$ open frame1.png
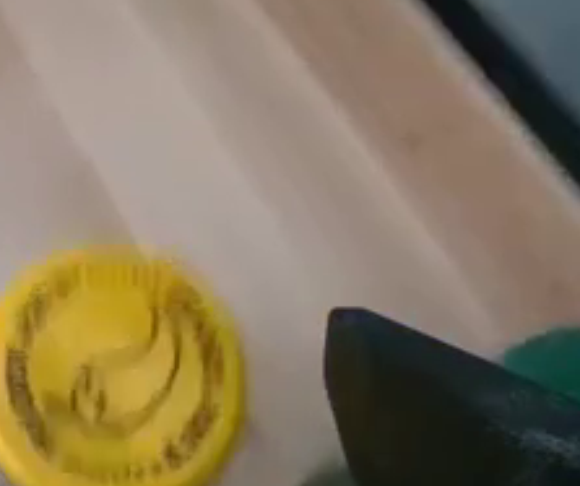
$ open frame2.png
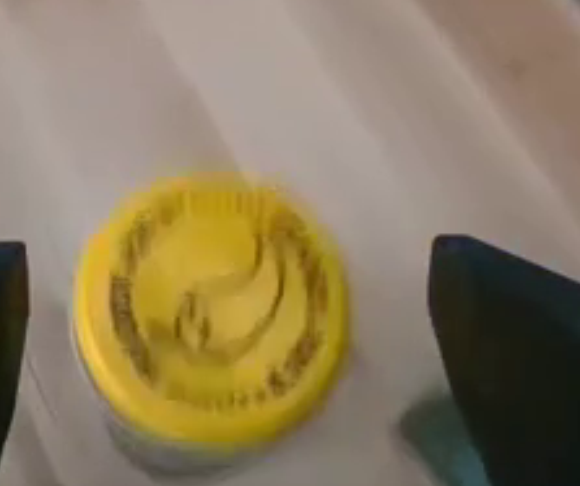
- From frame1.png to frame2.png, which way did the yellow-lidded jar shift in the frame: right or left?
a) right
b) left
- a
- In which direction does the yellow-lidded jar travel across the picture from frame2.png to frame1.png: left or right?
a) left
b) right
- a
